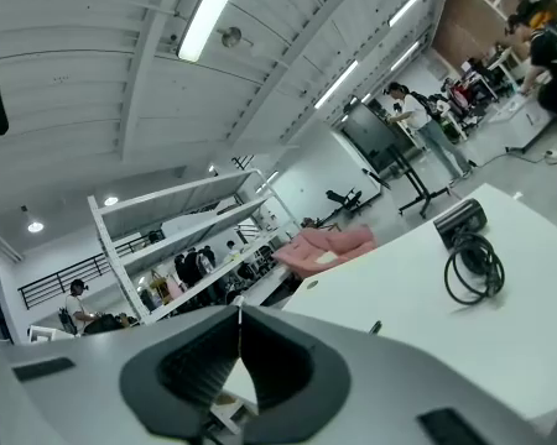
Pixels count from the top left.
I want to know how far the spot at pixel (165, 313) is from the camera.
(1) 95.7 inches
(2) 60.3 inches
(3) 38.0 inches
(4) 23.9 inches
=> 3
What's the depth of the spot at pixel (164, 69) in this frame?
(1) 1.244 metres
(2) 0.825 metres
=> 1
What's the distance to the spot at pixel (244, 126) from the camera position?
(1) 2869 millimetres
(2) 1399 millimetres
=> 1
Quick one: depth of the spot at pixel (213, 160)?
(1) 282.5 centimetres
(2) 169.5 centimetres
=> 1
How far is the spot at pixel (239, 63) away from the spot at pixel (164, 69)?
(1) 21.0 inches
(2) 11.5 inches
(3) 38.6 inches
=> 3
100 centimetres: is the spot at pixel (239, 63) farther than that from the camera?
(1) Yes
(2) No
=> 1
